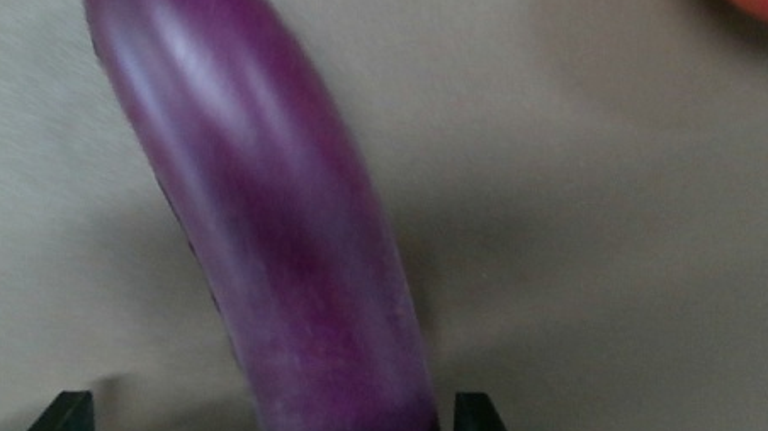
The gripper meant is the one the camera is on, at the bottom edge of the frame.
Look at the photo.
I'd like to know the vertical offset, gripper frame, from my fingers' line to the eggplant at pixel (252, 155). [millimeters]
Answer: Up: 67 millimeters.
